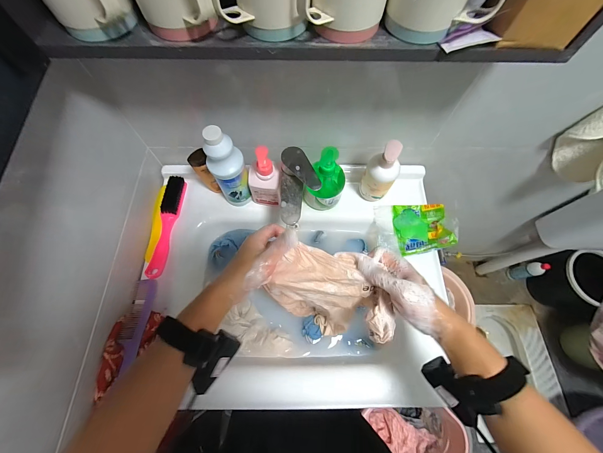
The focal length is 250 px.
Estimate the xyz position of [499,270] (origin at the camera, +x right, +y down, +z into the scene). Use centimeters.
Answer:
(102.0, 22.7, 130.4)

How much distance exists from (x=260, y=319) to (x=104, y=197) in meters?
0.355

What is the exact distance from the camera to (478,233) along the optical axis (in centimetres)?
104.8

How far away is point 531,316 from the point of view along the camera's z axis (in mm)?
1251

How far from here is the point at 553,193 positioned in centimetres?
73.0

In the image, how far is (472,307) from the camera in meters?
1.026

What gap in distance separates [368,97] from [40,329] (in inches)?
24.65

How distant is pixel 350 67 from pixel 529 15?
0.287 m

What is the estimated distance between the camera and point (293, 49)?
270mm

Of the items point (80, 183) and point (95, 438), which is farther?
point (80, 183)

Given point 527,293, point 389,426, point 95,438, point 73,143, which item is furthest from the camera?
point 527,293

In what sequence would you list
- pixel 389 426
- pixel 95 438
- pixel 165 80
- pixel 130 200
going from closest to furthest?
pixel 95 438
pixel 165 80
pixel 130 200
pixel 389 426

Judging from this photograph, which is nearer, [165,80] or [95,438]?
[95,438]

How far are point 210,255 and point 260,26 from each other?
44.4 cm

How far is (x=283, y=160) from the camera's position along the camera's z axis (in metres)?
0.447

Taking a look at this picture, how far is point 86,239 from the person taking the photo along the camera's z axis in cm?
38.3

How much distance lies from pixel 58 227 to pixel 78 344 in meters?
0.172

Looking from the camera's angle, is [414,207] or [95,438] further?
[414,207]

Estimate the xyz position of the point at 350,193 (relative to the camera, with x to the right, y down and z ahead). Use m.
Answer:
(0.113, -0.075, 0.582)

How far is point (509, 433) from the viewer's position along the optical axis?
0.784 ft

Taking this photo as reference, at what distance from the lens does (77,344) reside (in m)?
0.366

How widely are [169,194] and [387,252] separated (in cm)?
46.0

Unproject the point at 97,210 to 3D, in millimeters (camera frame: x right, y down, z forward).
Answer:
(-327, -26, 407)
